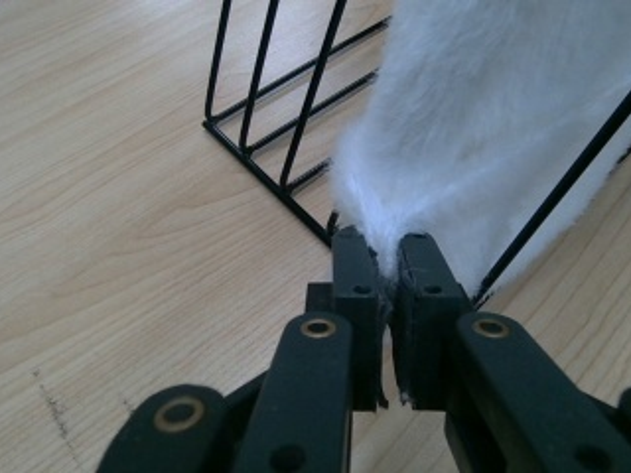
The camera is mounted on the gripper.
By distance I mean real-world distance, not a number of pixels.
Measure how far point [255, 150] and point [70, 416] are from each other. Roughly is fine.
13 cm
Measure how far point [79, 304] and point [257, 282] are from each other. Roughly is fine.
7 cm
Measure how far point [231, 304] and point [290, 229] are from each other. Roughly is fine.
4 cm
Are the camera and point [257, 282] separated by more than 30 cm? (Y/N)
N
